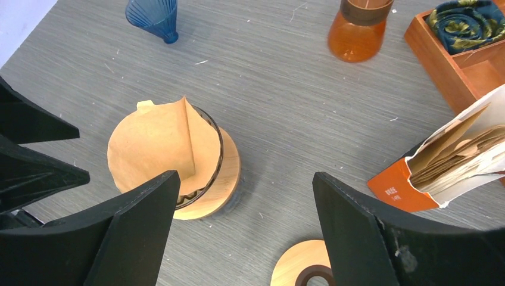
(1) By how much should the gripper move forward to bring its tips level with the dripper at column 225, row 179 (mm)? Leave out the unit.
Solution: 75
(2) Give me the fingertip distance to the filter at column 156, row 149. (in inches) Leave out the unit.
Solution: 5.8
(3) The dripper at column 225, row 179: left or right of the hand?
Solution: left
